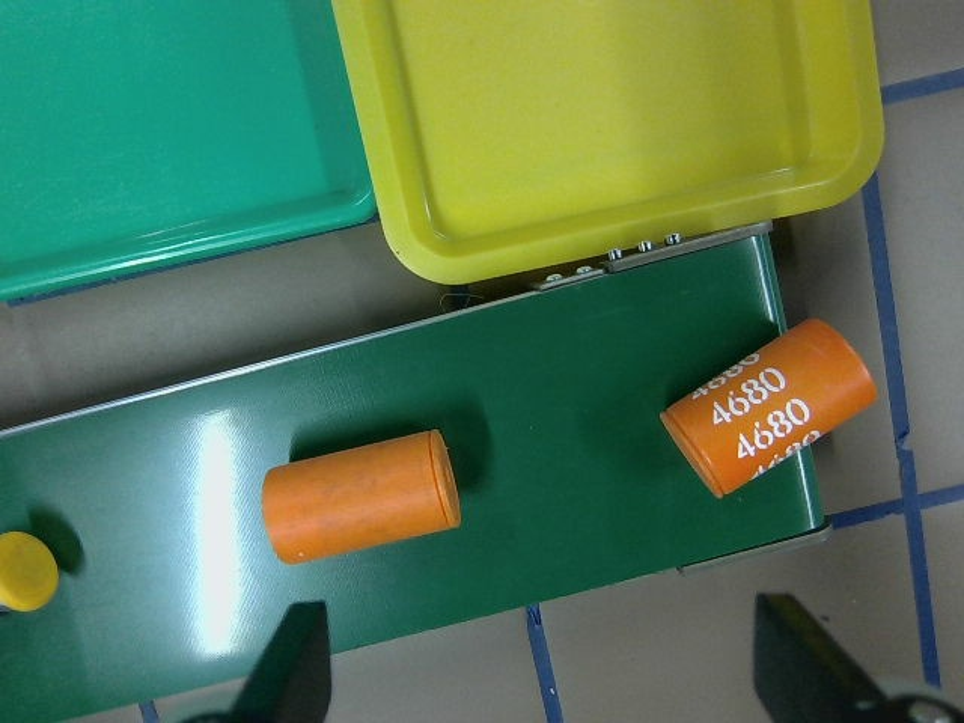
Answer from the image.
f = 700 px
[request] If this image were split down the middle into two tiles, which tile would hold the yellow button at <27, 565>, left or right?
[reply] left
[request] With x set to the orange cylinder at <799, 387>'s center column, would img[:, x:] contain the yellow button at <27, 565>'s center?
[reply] no
